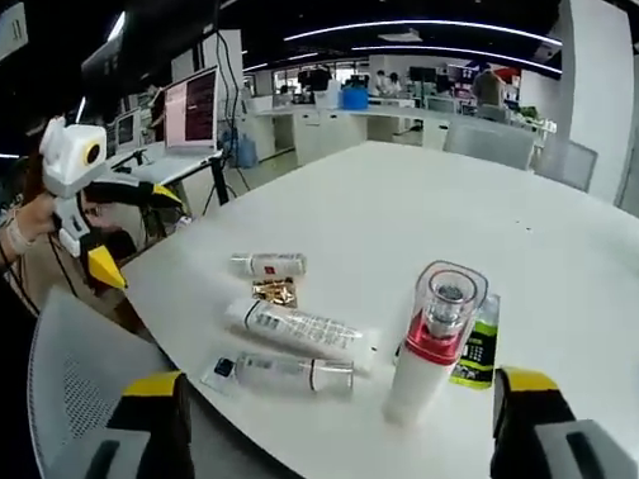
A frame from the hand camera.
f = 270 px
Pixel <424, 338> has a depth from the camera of 14.1 cm.
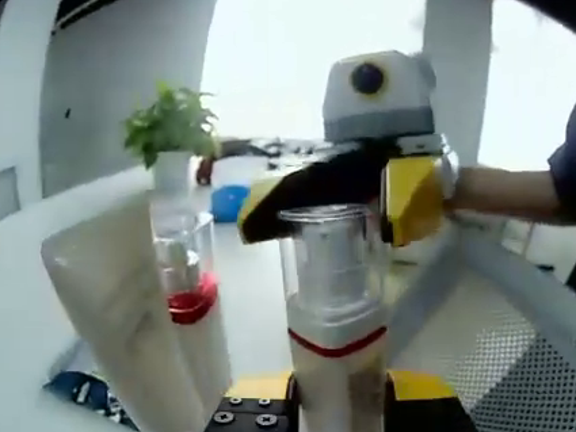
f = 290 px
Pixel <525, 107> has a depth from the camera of 179.1 cm.
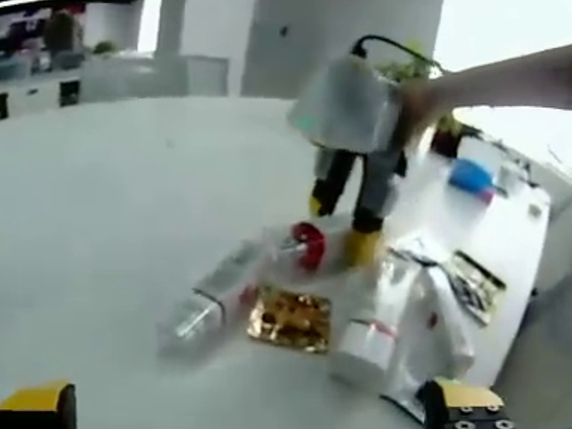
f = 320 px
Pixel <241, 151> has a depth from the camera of 58.0 cm.
